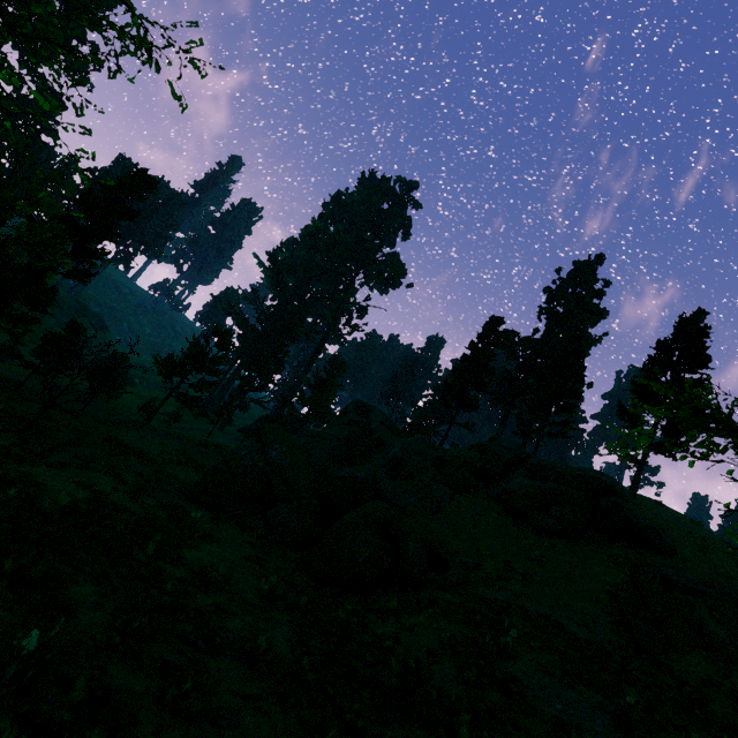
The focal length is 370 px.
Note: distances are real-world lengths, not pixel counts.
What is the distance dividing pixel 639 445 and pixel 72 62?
8833cm

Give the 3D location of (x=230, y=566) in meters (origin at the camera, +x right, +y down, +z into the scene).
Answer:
(-4.52, 6.43, 12.00)

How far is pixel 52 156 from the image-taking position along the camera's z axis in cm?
7719

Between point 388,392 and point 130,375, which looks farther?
point 388,392

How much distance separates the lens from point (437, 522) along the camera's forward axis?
22828 mm

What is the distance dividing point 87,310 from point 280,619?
89.4 m

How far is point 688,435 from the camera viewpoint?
17.8 feet

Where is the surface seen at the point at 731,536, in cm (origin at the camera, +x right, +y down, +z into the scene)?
(580, 268, 590)

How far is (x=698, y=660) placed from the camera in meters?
13.7

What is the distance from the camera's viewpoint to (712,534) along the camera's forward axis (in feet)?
65.4

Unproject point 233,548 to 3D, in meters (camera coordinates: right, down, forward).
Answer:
(-5.11, 6.76, 13.91)

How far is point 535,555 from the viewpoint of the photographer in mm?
18422

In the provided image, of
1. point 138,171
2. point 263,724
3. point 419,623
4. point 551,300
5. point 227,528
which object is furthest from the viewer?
point 551,300

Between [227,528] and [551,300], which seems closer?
[227,528]

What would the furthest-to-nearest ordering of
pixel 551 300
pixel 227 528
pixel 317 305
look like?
pixel 317 305
pixel 551 300
pixel 227 528

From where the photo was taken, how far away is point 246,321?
222 ft

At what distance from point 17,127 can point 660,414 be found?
102m

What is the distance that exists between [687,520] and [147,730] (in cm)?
2629

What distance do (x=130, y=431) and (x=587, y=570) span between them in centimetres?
3221

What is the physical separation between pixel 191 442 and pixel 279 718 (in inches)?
1200

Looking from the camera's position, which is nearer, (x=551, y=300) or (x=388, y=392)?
(x=551, y=300)

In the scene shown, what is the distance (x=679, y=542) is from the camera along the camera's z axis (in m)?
18.3

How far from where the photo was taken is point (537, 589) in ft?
53.7
